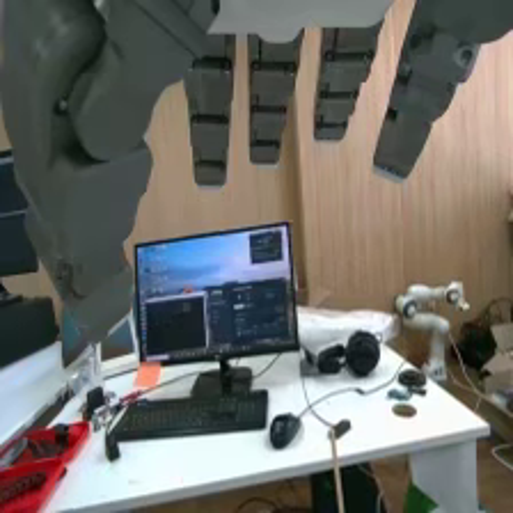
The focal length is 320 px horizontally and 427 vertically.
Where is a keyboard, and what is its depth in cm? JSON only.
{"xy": [243, 413], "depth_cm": 86.5}
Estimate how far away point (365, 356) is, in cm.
100.4
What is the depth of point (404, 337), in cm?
278.4
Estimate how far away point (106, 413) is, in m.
0.977
